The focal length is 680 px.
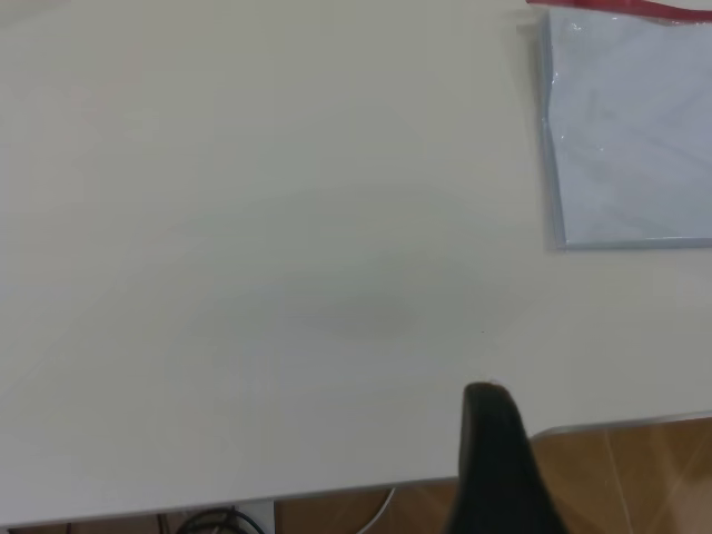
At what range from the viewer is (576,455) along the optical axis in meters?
1.458

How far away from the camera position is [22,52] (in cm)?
61.5

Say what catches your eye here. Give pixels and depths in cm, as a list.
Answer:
- bag (630, 135): 55.6 cm

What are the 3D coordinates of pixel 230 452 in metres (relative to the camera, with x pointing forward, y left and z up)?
(0.463, 0.090, -0.120)

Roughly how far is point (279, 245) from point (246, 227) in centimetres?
3.1

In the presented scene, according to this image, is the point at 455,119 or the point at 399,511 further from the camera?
the point at 399,511

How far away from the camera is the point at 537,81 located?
582mm

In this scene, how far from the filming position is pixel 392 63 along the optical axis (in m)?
0.597

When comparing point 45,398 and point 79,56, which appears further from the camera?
point 79,56

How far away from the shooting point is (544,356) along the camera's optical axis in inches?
19.04

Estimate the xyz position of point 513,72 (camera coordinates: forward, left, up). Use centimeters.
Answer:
(58.6, -12.8, 17.3)

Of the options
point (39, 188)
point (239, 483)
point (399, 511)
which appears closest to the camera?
point (239, 483)

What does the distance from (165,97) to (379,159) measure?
0.640ft

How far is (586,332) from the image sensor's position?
0.490 meters

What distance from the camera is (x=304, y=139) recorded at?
1.857 feet

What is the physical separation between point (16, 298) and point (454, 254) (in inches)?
13.02

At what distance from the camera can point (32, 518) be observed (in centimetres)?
45.0

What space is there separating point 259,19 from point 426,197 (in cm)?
23.9
